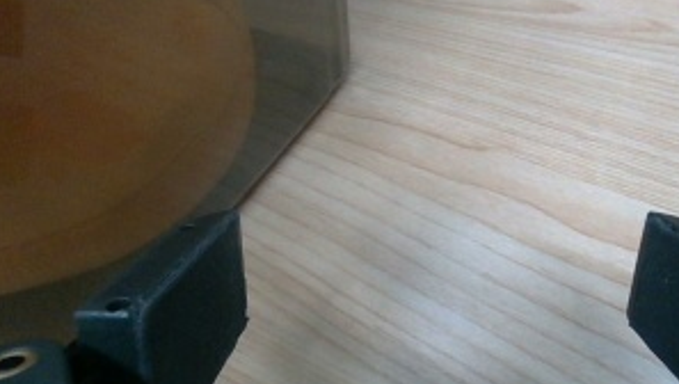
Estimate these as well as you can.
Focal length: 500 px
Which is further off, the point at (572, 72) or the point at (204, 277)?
the point at (572, 72)
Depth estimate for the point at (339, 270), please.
14.5 cm
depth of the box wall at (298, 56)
16.8 cm
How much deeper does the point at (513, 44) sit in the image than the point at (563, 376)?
8.5 cm
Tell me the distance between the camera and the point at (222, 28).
13.4 cm
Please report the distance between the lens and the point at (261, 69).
15.4 cm
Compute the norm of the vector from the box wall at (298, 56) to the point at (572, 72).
10.3 cm
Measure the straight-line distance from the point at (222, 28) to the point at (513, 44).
12.2 cm
